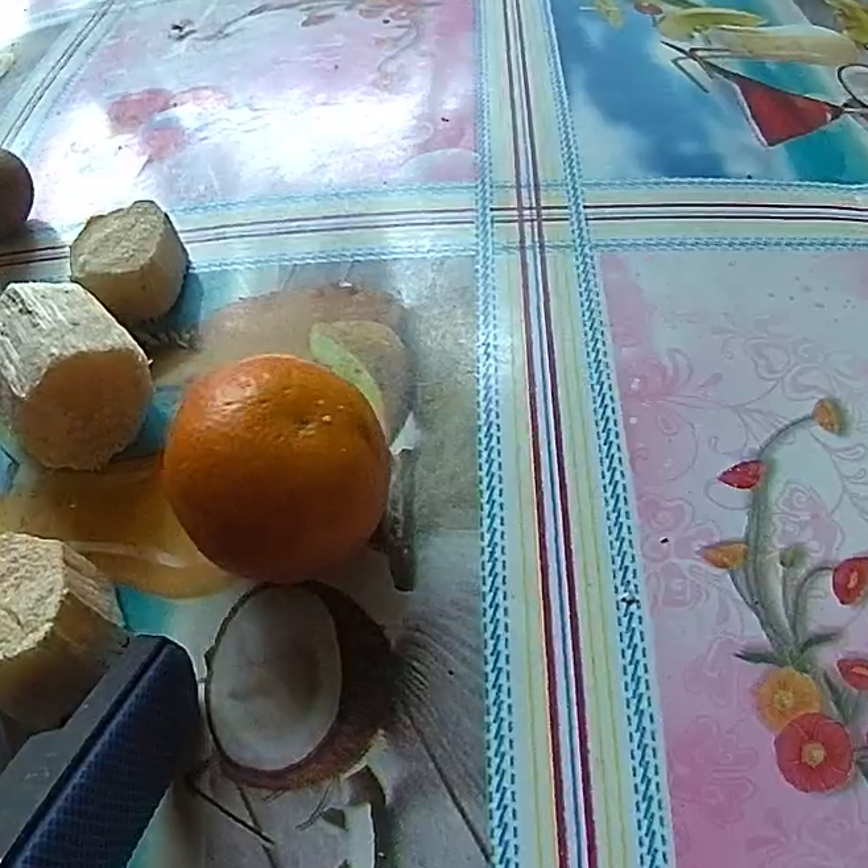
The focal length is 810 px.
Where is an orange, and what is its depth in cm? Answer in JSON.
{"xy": [276, 455], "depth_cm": 10.6}
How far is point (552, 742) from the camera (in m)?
0.108
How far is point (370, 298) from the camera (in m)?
0.157
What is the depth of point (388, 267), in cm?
16.2
